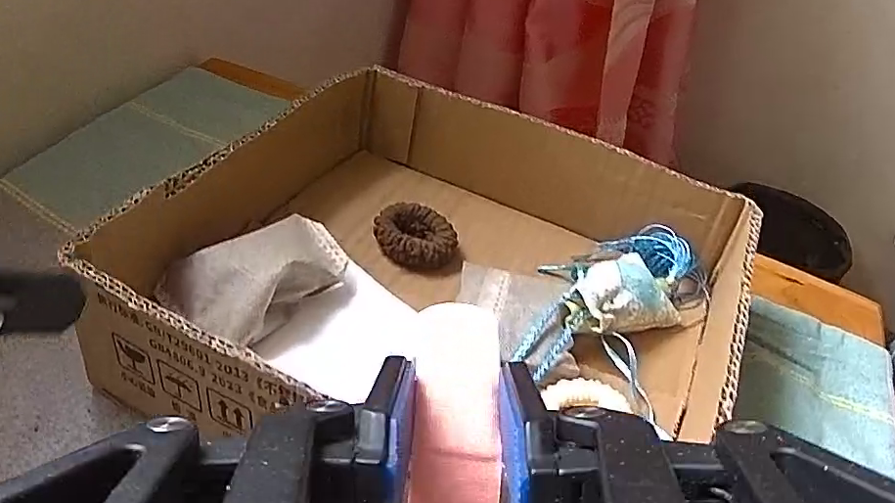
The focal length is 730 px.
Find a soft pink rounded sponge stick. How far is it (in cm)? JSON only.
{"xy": [457, 449], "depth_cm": 12.6}
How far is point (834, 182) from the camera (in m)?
1.159
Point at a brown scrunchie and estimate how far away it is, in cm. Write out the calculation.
Location: (413, 237)
Opposite edges: (385, 207), (444, 266)
Span in the image = sqrt((444 - 385)^2 + (266 - 207)^2) = 83 px
Real span: about 4.6 cm
Depth = focal length * real span / span in the image = 730 * 4.6 / 83 = 40.5 cm
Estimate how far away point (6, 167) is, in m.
0.412
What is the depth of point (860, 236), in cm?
117.8
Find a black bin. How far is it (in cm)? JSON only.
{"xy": [799, 232], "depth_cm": 115.1}
